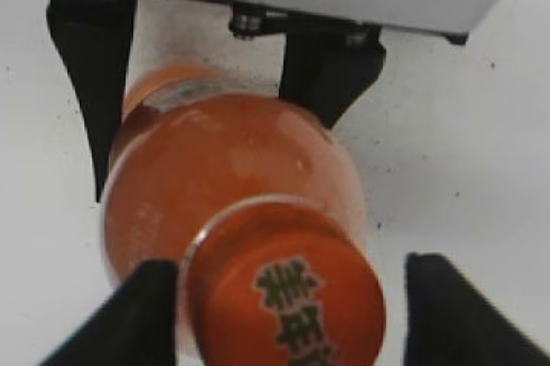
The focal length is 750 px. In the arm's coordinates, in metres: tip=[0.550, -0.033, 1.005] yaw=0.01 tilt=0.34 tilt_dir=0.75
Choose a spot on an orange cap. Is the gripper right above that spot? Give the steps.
Orange cap: at (285, 308)
Going straight down, the gripper lands at: (296, 317)
Offset right in the image ~ -0.004 m
Offset up in the image ~ 0.005 m
Image right, in the arm's axes = (cos(yaw), sin(yaw)) = (cos(0.01), sin(0.01)) = (1.000, 0.010)
Image up, in the arm's axes = (-sin(yaw), cos(yaw)) = (-0.010, 1.000)
Move = offset right * image right + offset up * image up = -0.004 * (1.000, 0.010) + 0.005 * (-0.010, 1.000) = (-0.004, 0.005) m
Goal = tip + move = (0.550, -0.033) + (-0.004, 0.005) = (0.546, -0.028) m
Distance to move = sqrt((-0.004)**2 + 0.005**2) = 0.006 m
Lined up (within 0.02 m)? 0.006 < 0.02, so yes
